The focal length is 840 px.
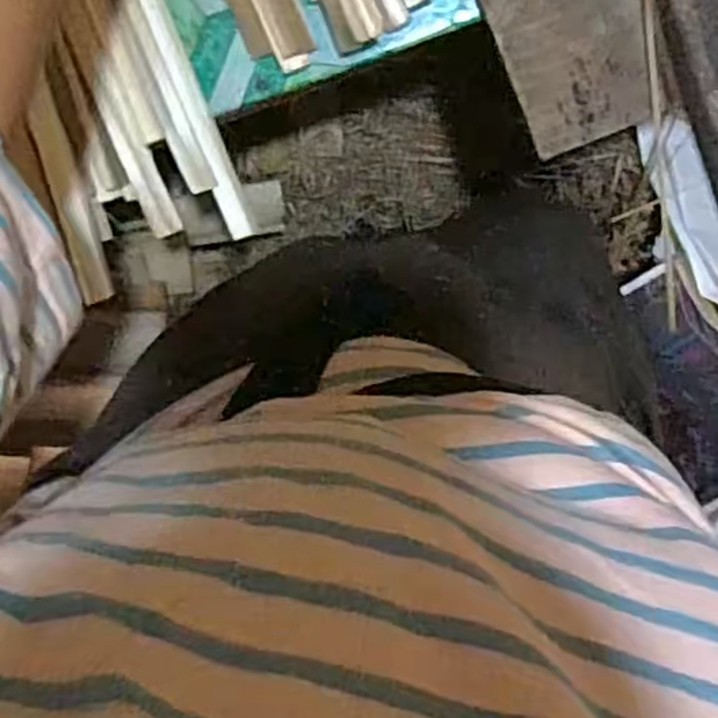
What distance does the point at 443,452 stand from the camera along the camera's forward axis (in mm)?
291

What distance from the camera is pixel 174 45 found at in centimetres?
59.3

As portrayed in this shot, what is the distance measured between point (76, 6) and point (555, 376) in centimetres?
76.3

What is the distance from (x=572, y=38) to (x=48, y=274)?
40.6 cm

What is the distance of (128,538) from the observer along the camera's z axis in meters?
0.222

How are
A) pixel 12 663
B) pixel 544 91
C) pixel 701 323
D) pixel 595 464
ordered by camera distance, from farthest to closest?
pixel 701 323, pixel 544 91, pixel 595 464, pixel 12 663

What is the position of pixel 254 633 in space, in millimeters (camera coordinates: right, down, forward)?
(-23, 61, 207)

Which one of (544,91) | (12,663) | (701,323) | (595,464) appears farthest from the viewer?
(701,323)

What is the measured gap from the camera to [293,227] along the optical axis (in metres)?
1.103

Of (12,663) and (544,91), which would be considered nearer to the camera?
(12,663)

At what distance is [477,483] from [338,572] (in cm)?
6.9

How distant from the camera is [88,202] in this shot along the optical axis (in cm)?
60.6

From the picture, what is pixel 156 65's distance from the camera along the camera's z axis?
0.585 meters

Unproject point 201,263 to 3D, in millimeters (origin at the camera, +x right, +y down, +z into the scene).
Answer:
(-171, -109, 940)

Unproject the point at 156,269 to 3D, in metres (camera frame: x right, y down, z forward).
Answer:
(-0.206, -0.097, 0.885)

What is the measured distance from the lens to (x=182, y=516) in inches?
9.08

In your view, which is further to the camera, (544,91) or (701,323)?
(701,323)

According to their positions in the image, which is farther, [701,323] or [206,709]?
[701,323]

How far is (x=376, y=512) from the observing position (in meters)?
0.243

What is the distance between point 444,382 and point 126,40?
348mm

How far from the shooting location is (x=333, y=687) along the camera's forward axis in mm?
201

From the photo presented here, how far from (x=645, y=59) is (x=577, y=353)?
0.577m

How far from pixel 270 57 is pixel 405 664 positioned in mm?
491
